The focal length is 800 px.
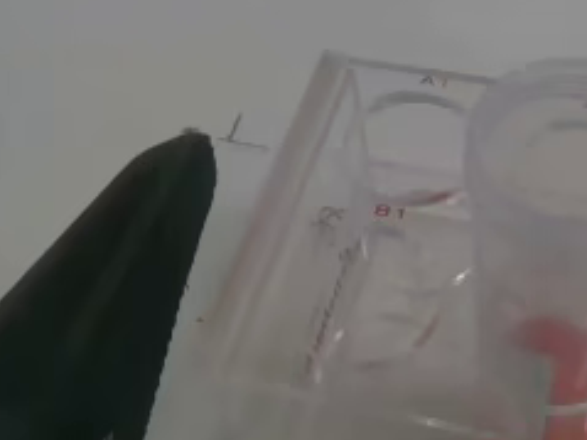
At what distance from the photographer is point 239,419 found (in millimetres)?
221

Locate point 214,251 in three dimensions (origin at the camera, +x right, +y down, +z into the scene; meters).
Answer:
(-0.023, 0.010, 0.255)

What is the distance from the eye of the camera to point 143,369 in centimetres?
9.9

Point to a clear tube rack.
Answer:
(374, 369)

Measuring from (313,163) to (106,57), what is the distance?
97mm

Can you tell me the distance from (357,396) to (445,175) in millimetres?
80

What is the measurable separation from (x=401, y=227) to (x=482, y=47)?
83 millimetres

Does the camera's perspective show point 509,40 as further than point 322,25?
No

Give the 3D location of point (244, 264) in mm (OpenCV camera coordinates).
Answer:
(-14, 13, 250)

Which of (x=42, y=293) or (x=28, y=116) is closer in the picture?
(x=42, y=293)

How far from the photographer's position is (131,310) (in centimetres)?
9.7

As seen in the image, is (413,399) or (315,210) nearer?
(413,399)

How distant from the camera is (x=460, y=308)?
0.220 meters

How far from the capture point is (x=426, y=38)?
0.291m

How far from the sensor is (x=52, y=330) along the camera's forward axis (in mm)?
88

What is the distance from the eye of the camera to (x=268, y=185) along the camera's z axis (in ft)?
0.859

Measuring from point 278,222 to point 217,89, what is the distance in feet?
0.210

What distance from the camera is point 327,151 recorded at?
269 millimetres
